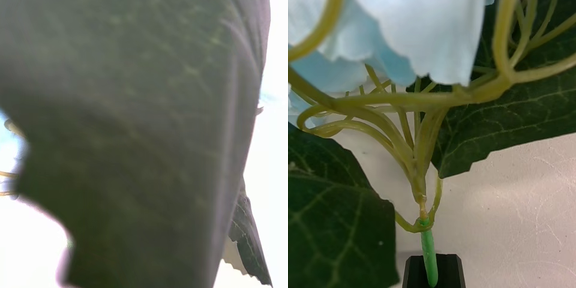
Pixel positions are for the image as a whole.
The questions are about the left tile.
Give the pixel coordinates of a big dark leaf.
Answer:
[137,119]

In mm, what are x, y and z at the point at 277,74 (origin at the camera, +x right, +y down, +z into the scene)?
(191, -100, 332)

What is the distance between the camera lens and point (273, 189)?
1.119 ft

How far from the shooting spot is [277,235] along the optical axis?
33.9 centimetres

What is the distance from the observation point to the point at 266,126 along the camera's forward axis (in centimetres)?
33.9

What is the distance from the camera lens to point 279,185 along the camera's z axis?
13.36 inches

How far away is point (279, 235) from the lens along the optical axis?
0.339 metres

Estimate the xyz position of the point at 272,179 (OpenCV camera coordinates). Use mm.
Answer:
(185, 50, 341)

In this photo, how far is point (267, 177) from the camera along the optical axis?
1.121 feet

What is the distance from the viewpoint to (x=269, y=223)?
0.342m

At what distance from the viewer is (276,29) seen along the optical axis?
33.1 centimetres
